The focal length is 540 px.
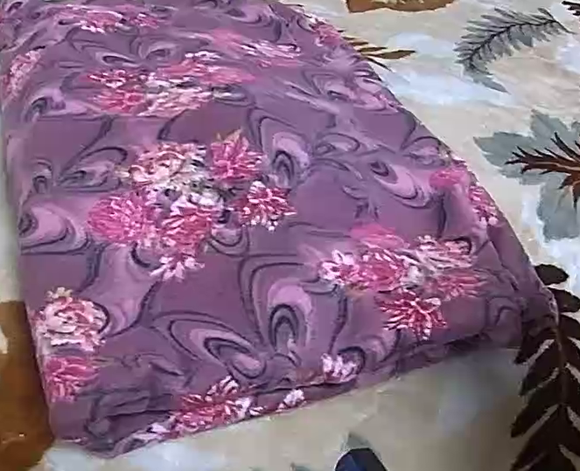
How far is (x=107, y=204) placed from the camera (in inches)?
7.42

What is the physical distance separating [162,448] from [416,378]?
0.345ft

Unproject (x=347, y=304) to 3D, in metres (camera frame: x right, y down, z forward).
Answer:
(0.021, 0.024, 0.195)

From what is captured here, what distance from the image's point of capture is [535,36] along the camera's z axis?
46.5cm

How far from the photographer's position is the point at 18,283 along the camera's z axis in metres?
0.207

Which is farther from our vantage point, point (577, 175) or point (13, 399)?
point (577, 175)

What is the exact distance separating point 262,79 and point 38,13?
157 mm

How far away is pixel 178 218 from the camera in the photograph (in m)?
0.198

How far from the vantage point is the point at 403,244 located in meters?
0.221

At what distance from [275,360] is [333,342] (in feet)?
0.079

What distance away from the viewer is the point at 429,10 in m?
0.480

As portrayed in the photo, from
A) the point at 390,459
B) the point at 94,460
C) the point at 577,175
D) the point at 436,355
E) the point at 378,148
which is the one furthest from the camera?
the point at 577,175

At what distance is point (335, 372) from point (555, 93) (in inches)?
13.85

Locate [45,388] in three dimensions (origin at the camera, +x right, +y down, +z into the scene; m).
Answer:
(-0.074, 0.046, 0.148)

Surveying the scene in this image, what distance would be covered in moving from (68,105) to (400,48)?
28.1cm

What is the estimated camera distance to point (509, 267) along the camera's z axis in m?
0.216

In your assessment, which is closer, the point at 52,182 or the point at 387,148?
the point at 52,182

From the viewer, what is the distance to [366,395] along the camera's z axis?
20.3cm

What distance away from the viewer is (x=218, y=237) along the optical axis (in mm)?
194

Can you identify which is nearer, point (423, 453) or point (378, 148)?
point (423, 453)

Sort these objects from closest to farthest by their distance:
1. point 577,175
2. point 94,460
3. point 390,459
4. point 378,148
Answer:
point 94,460
point 390,459
point 378,148
point 577,175

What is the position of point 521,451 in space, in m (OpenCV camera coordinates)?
(0.103, 0.084, 0.201)

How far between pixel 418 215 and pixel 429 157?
0.129 ft
